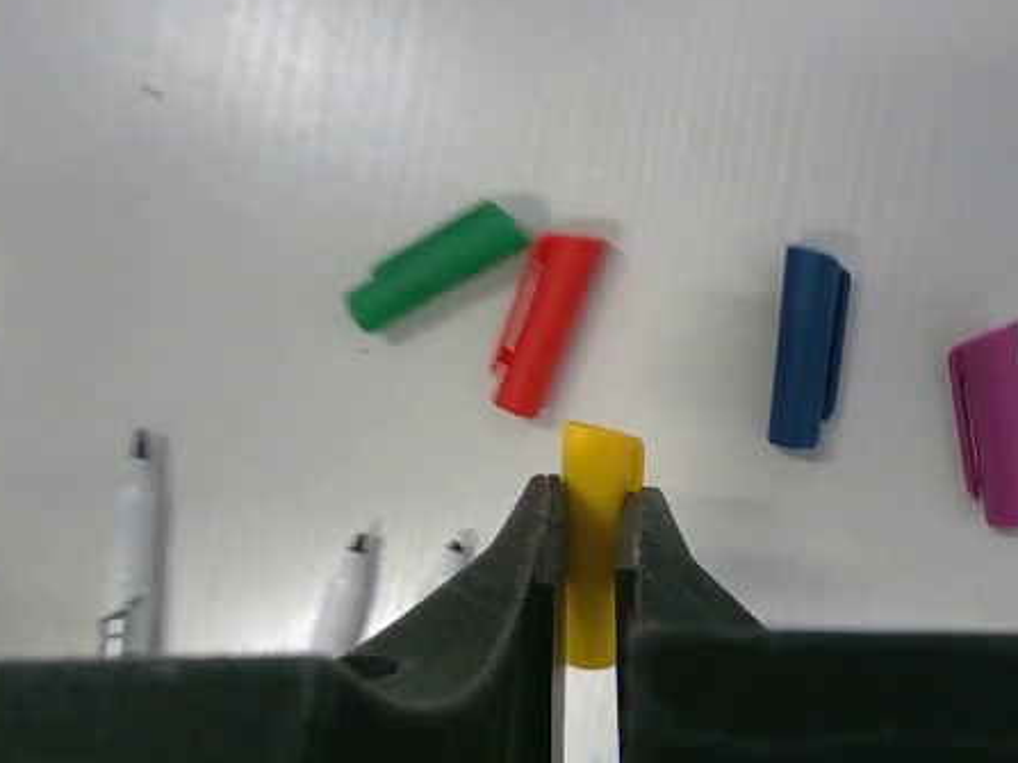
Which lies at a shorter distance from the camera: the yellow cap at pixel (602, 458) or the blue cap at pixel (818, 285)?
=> the yellow cap
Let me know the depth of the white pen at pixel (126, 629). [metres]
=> 0.203 metres
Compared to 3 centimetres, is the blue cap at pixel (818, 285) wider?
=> no
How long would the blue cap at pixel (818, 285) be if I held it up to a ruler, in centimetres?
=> 4.0 centimetres
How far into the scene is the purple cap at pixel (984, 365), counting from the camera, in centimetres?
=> 18.1 centimetres
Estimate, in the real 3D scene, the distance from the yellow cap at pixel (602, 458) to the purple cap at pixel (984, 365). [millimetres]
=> 87 millimetres
